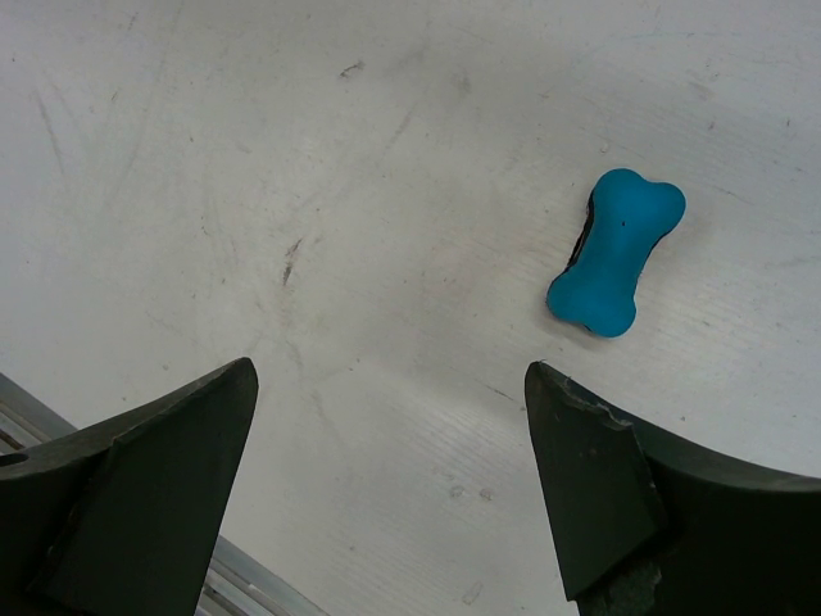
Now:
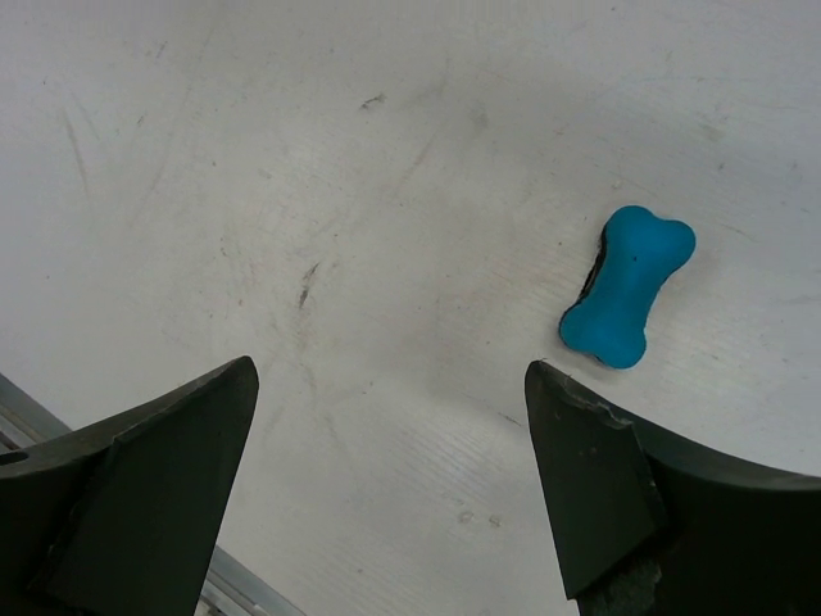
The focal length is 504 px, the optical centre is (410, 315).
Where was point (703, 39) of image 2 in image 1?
out of view
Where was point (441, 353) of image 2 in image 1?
[428, 327]
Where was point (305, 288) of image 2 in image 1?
[289, 264]
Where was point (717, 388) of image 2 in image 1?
[709, 354]
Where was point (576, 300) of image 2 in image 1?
[564, 269]
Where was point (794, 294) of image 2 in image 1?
[787, 256]
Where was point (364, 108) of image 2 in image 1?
[344, 76]
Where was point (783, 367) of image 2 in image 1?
[775, 332]
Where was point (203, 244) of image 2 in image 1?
[183, 223]
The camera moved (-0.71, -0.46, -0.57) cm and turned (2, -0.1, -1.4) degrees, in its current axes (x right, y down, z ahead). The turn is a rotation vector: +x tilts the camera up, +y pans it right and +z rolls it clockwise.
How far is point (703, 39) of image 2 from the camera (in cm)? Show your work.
Match in image 1: out of view, so can't triangulate
Depth by eye ≈ 24.3 cm
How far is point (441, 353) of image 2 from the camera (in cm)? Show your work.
Match in image 1: (428, 327)
Lens distortion: small
Corrected for the turn = (428, 327) rotated by (-2, 0.1, 1.4) degrees = (428, 345)
Parallax in x = 428 - 441 = -13 px
Pixels from centre = 428 - 410 = 18 px
Depth = (focal length × move right - pixels from centre × move ahead) / parallax = (504 × (-0.71) - 18 × (-0.57)) / (-13) = (-357.84 - (-10.26)) / (-13) = -347.58 / (-13) = 26.7 cm
